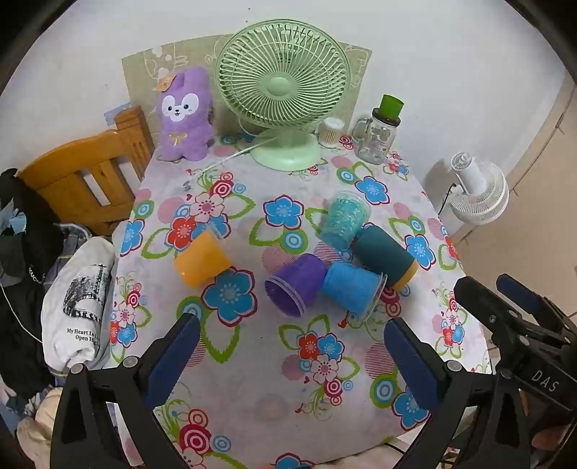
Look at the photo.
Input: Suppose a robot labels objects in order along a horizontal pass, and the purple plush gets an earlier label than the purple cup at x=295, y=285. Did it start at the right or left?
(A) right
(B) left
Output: (B) left
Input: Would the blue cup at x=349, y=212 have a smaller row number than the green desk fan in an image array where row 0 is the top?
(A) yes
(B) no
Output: (B) no
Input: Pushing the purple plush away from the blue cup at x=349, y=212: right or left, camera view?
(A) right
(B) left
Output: (B) left
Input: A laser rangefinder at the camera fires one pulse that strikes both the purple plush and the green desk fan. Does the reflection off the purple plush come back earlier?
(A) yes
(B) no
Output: (B) no
